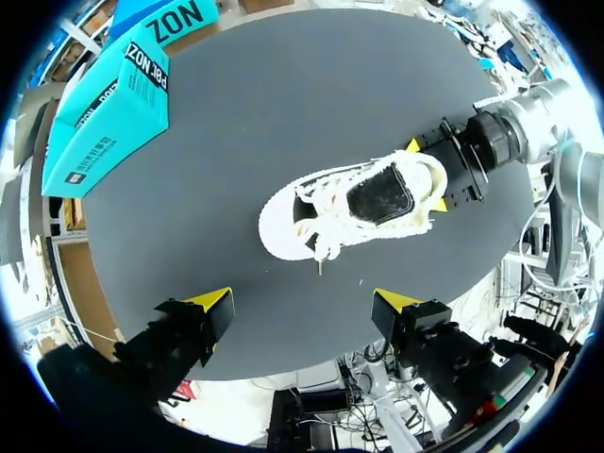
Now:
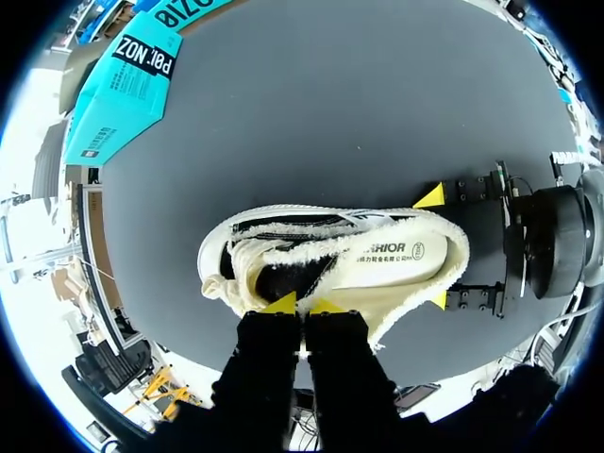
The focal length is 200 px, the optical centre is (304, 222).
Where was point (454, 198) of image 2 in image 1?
[424, 144]
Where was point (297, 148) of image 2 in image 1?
[317, 132]
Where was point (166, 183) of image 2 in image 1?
[187, 184]
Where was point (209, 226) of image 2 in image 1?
[249, 209]
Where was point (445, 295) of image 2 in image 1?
[443, 201]
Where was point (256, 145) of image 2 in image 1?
[283, 134]
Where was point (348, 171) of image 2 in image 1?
[355, 141]
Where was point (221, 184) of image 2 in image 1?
[256, 169]
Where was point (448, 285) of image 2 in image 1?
[441, 193]
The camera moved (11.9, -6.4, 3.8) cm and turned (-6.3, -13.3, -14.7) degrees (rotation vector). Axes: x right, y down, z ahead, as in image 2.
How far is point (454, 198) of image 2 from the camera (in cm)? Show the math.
Match in image 1: (424, 144)
Lens distortion: too large to triangulate
Depth by eye: about 13.7 cm
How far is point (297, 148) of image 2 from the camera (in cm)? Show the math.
Match in image 1: (317, 132)
Lens distortion: too large to triangulate
Depth by eye: about 19.6 cm
